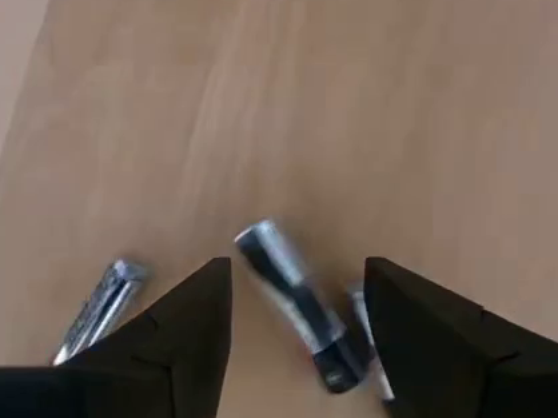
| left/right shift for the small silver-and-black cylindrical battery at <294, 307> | left by 0.003 m |
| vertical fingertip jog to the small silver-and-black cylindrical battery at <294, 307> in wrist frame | down by 0.007 m |
